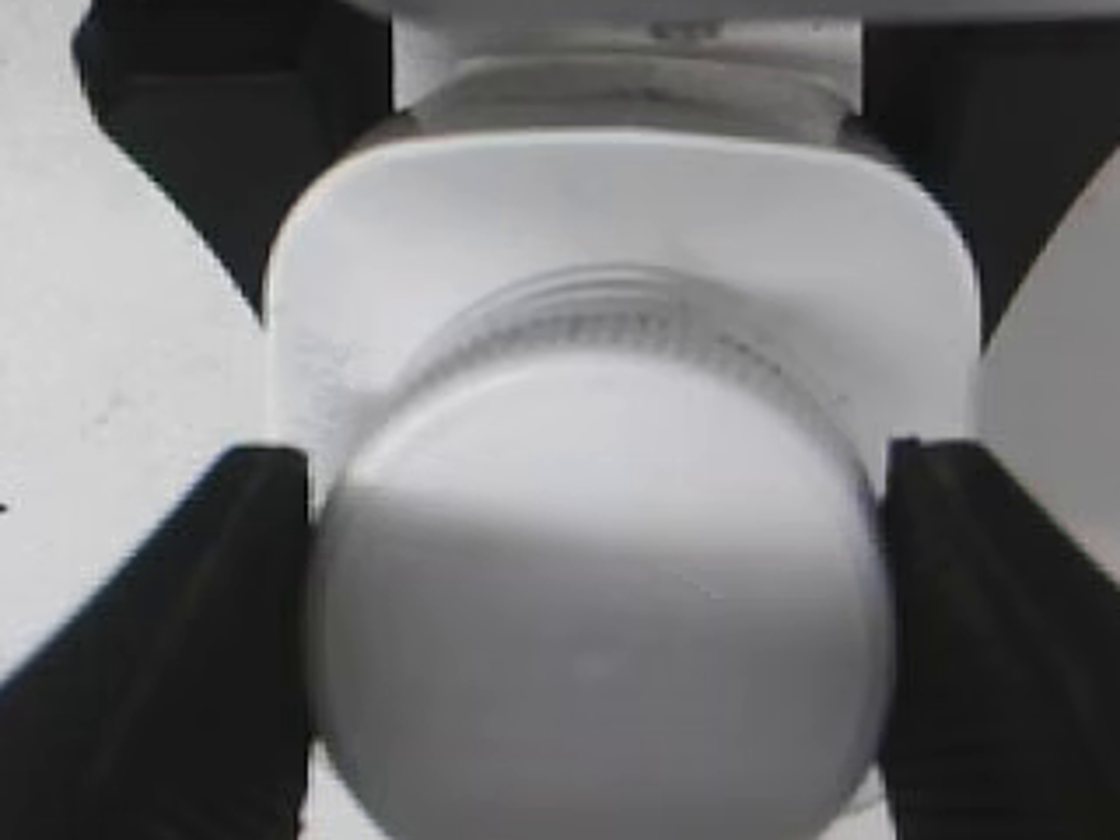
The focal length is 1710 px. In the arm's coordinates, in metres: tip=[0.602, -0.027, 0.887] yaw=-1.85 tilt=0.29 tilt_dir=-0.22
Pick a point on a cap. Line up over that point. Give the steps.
Cap: pixel (600, 673)
Where the gripper would land: (604, 580)
Offset right in the image ≈ 0.000 m
Offset up in the image ≈ 0.001 m
Image right, in the arm's axes = (cos(yaw), sin(yaw)) = (cos(-1.85), sin(-1.85)) = (-0.276, -0.961)
Image up, in the arm's axes = (-sin(yaw), cos(yaw)) = (0.961, -0.276)
Move = offset right · image right + offset up · image up = 0.000 · (-0.276, -0.961) + 0.001 · (0.961, -0.276) = (0.001, 0.000) m
Target = tip + move = (0.602, -0.027) + (0.001, 0.000) = (0.603, -0.027) m
Length of the move = √(0.001² + 0.000²) = 0.001 m
Lined up before moving (within 0.02 m)? 0.001 < 0.02, so yes
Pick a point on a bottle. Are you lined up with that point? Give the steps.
Bottle: pixel (614, 232)
Where the gripper would land: (604, 580)
Offset right in the image ≈ 0.000 m
Offset up in the image ≈ 0.024 m
Image right, in the arm's axes = (cos(yaw), sin(yaw)) = (cos(-1.85), sin(-1.85)) = (-0.276, -0.961)
Image up, in the arm's axes = (-sin(yaw), cos(yaw)) = (0.961, -0.276)
Move = offset right · image right + offset up · image up = 0.000 · (-0.276, -0.961) + 0.024 · (0.961, -0.276) = (0.023, -0.007) m
Target = tip + move = (0.602, -0.027) + (0.023, -0.007) = (0.625, -0.034) m
Length of the move = √(0.023² + (-0.007)²) = 0.024 m
Lined up (within 0.02 m)? 0.024 ≥ 0.02, so no
